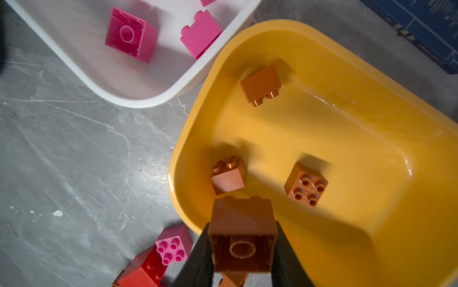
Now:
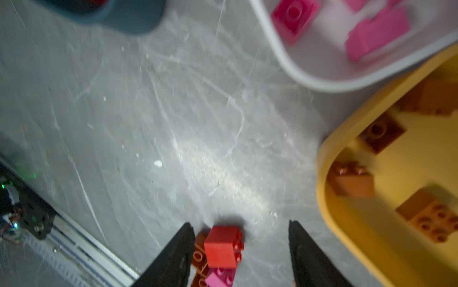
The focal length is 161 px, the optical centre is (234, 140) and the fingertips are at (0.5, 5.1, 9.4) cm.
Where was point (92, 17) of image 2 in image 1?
out of view
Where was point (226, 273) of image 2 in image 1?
out of view
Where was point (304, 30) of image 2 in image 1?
[149, 48]
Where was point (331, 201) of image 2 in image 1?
[208, 203]
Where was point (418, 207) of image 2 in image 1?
[293, 180]
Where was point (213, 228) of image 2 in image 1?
[133, 260]
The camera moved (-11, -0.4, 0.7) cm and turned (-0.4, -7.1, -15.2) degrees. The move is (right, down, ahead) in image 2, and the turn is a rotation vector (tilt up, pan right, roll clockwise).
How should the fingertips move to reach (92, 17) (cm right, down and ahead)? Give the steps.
Match in image 1: out of view, so can't triangulate
Estimated depth ~ 14.3 cm
Right of the camera ~ -12.7 cm
Down from the camera ~ -10.2 cm
From the fingertips = (right, down, depth) - fingertips = (-12.7, -10.2, 14.3) - (0.5, 5.1, 9.4) = (-13.2, -15.3, 4.9) cm
Between the fingers? no
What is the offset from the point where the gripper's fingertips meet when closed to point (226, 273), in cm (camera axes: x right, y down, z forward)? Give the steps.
Match in image 1: out of view, so can't triangulate
Estimated depth ~ 21.6 cm
Right of the camera ~ -1.1 cm
Down from the camera ~ 16.7 cm
From the fingertips = (right, down, depth) - fingertips = (-1.1, 16.7, 21.6) - (0.5, 5.1, 9.4) = (-1.6, 11.6, 12.2) cm
Between the fingers? no
